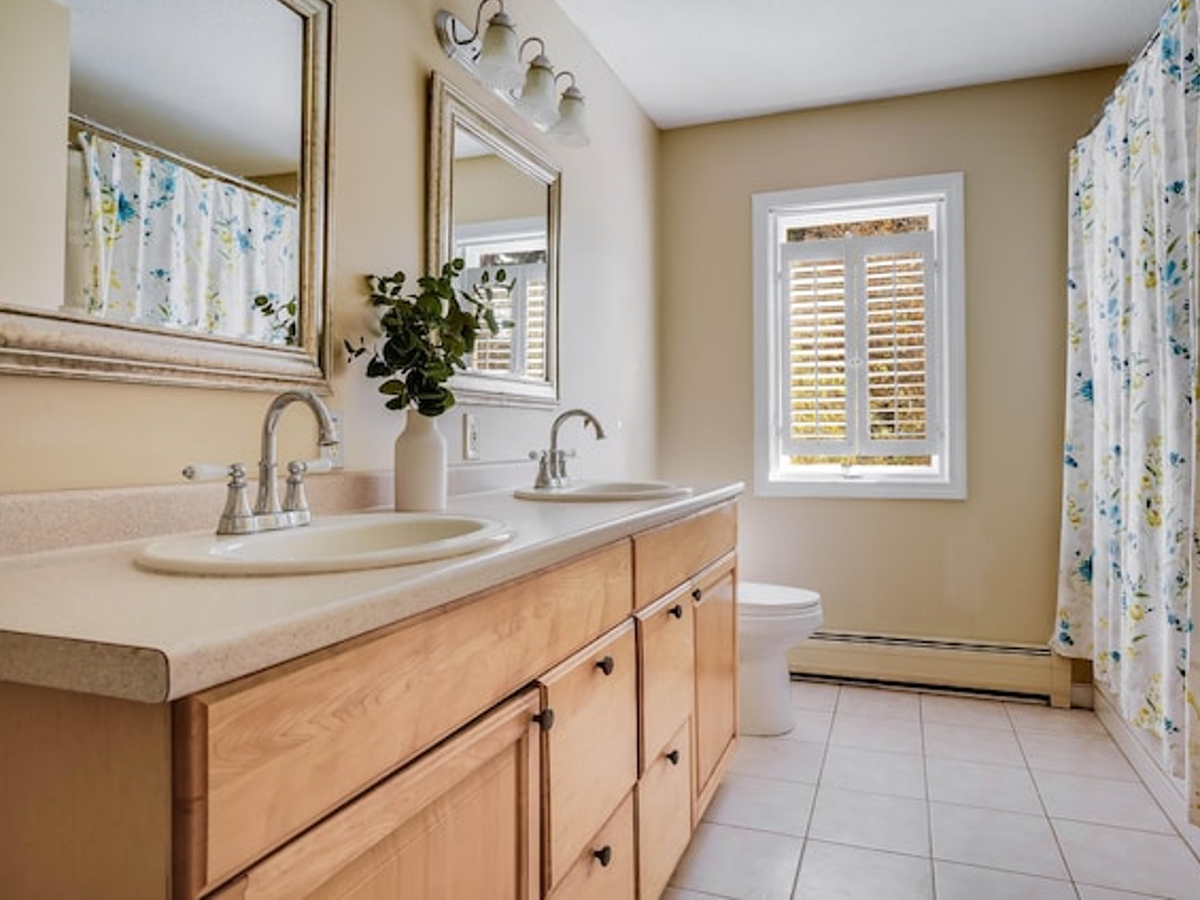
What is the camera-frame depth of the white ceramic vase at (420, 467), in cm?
141.2
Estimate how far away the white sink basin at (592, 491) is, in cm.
165.0
